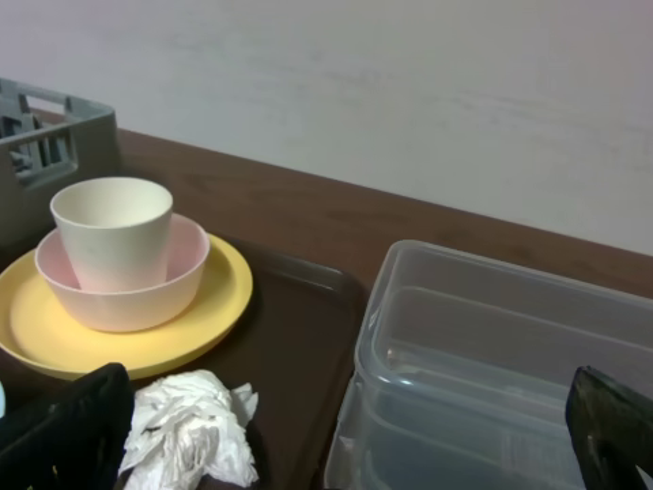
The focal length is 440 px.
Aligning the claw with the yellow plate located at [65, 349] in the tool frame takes 7.4 inches to the left and 4.5 inches down.
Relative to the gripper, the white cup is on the left.
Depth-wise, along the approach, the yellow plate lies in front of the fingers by 6.5 inches.
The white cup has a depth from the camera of 12.6 inches.
